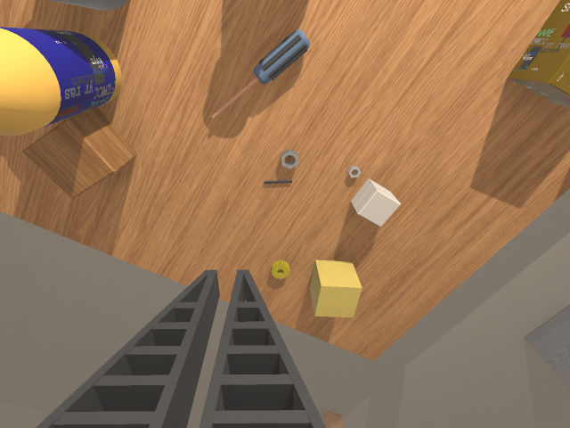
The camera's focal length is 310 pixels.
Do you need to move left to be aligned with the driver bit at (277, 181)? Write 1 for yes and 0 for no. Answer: 0
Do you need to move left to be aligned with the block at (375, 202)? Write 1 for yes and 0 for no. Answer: 0
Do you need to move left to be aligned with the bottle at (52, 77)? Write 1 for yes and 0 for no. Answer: 1
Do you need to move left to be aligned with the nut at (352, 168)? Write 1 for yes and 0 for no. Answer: 0
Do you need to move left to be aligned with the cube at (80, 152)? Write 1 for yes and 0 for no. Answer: 1
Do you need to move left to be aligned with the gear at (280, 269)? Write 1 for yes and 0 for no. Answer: 0
